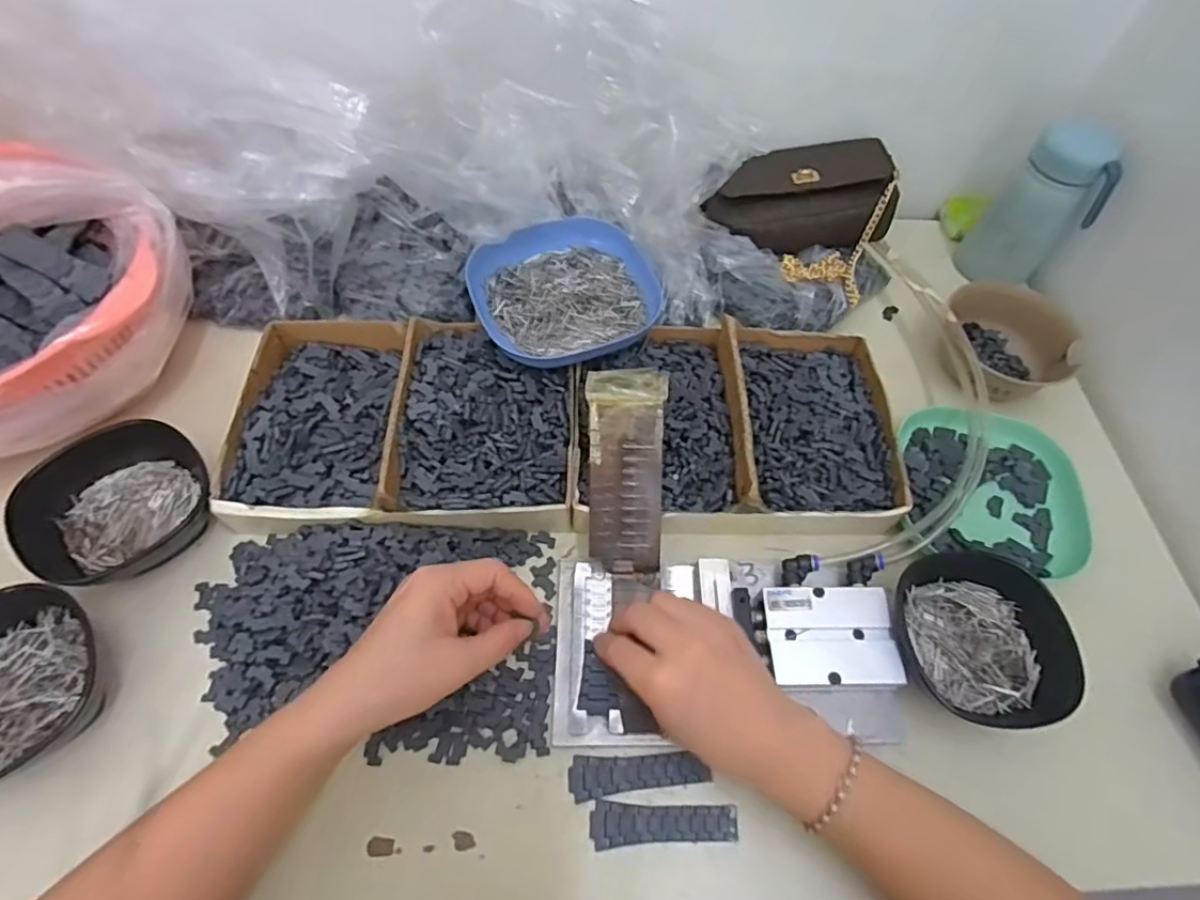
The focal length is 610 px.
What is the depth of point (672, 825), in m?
0.356
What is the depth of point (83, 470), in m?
0.390
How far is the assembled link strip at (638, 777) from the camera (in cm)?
37.1
